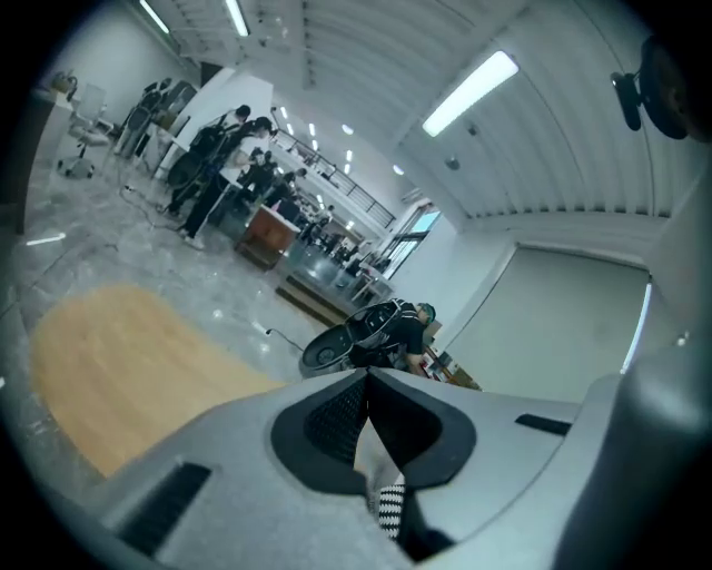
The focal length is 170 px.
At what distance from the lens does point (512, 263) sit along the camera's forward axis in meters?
1.83

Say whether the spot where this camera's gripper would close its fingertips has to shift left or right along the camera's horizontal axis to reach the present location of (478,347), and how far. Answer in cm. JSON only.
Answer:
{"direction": "right", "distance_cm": 134.1}

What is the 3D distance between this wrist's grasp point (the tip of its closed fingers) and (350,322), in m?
1.24

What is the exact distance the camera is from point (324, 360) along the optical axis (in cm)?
126.9

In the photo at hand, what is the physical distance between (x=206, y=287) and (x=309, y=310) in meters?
1.22

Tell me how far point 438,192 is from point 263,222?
2.80 m

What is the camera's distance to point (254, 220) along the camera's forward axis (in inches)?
78.87

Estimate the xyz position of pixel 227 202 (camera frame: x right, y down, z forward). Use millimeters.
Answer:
(-2188, -1353, 2148)

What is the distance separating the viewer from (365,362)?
121.9 cm

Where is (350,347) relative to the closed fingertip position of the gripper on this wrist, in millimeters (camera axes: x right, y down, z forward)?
(-89, 404, 1073)

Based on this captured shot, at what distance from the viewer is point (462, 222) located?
9.013 ft

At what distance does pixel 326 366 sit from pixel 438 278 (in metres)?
2.27

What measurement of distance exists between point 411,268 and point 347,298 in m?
1.60

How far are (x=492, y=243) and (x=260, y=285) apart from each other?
316.3 cm

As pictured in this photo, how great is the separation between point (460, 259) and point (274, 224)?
2828mm

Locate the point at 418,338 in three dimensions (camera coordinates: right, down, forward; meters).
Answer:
(0.430, 0.410, 1.215)

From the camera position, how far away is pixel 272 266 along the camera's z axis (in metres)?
2.38

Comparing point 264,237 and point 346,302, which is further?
point 346,302

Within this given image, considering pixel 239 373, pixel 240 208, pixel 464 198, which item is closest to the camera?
pixel 239 373

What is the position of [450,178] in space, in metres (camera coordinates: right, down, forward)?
(1.373, -1.670, 2.211)

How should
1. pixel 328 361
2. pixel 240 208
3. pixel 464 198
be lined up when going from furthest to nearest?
pixel 240 208 → pixel 464 198 → pixel 328 361

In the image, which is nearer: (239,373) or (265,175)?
(239,373)

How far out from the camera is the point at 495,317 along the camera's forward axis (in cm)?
167.8

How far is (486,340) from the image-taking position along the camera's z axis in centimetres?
163.2

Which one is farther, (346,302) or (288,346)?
(346,302)

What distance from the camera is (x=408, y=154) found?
2268 millimetres

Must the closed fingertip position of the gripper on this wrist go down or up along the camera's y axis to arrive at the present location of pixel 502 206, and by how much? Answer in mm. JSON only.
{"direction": "up", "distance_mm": 1183}
